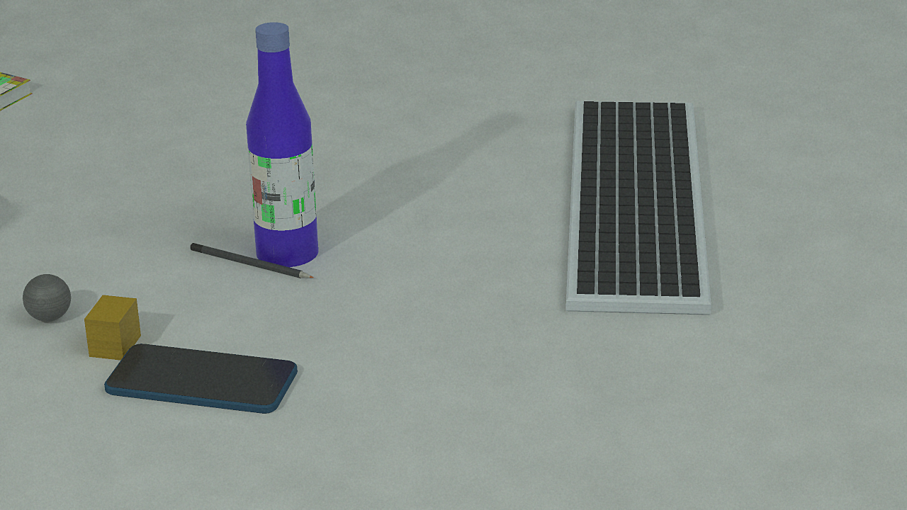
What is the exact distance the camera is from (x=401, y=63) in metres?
2.16

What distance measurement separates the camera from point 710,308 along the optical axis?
1645mm

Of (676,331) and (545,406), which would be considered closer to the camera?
(545,406)

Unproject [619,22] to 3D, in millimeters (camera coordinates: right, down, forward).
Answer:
(205, -288, 2263)

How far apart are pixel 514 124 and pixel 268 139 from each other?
412mm

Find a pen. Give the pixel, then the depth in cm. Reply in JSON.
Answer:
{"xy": [249, 261], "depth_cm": 173.9}

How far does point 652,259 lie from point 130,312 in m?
0.48

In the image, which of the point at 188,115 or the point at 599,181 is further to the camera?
the point at 188,115

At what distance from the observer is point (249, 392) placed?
1.54 m

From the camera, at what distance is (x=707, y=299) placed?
64.81 inches

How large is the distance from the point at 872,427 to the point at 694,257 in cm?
28.2

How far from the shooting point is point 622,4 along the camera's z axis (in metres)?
2.31

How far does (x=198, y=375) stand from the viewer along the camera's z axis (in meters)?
1.56

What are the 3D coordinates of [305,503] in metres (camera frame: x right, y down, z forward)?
(-0.114, 0.192, 1.415)

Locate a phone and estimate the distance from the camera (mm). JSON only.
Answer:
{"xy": [202, 378], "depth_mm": 1557}

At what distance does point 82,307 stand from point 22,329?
0.06 metres

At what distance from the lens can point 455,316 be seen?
1.66 meters

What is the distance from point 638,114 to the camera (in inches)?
78.22

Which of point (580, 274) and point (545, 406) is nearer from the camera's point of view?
point (545, 406)
